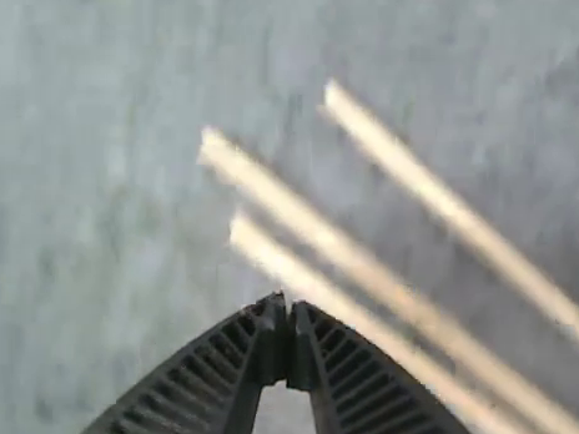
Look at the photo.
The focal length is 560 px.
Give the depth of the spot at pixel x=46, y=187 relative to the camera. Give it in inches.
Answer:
I'd say 6.7 in.
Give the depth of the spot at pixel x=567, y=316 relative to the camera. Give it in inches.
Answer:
I'd say 5.6 in.
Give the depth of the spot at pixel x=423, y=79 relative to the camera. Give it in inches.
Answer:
I'd say 5.9 in.
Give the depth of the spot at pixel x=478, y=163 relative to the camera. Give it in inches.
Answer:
I'd say 5.8 in.
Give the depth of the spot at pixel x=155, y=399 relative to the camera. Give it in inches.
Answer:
I'd say 3.8 in.
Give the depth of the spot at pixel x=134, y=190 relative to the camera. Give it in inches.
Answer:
I'd say 6.5 in.
